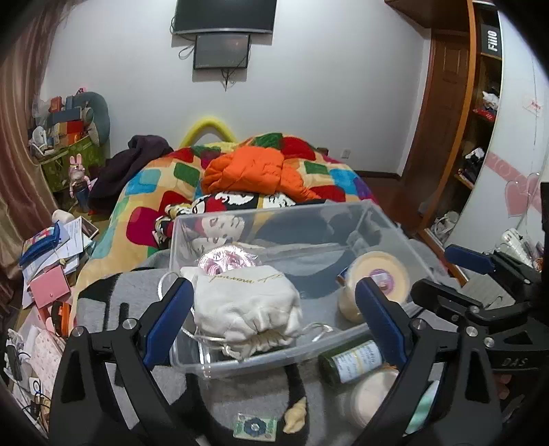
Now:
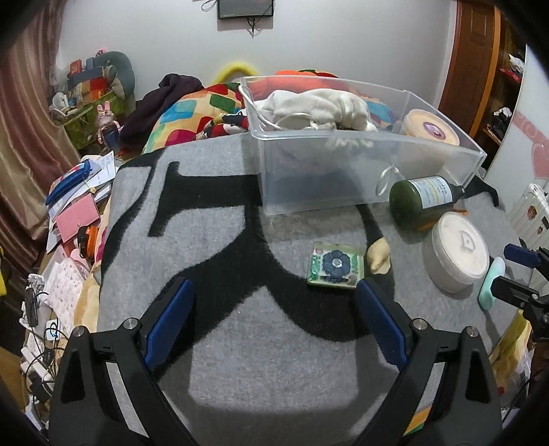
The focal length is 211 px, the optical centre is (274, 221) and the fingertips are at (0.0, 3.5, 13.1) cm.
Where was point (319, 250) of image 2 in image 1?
[241, 416]
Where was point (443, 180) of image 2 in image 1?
[374, 348]
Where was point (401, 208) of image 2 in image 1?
[325, 373]
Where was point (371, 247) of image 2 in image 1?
[287, 412]
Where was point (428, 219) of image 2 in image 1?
[349, 384]
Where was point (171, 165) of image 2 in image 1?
[122, 307]
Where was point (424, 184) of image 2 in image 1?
[349, 359]
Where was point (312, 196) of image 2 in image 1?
[242, 366]
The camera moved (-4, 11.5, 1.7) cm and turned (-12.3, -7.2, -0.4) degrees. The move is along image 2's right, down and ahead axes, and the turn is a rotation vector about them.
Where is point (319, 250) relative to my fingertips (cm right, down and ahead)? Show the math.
Same point in image 1: (241, 416)
Lens distortion: too large to triangulate
Depth by eye ≈ 13.6 cm
Right of the camera = (x − centre x) × depth / focal length = (319 − 274) × 13.6 / 211 = 2.9 cm
Down from the camera = (y − centre y) × depth / focal length = (250 − 221) × 13.6 / 211 = 1.9 cm
Offset = (right, down, depth) − fingertips = (2.9, 1.9, 13.6) − (0.0, 3.5, 13.1) = (2.9, -1.6, 0.5) cm
If I closed now, would that point be between the fingertips? maybe
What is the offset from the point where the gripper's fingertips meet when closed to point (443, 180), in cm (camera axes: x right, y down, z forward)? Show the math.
Same point in image 1: (374, 348)
Lens distortion: too large to triangulate
Depth by eye ≈ 13.9 cm
Right of the camera ≈ 14.8 cm
Down from the camera ≈ -3.6 cm
Offset = (right, down, depth) − fingertips = (14.8, -3.6, 13.9) − (0.0, 3.5, 13.1) = (14.8, -7.1, 0.8) cm
If I closed now, would that point be between the fingertips? no
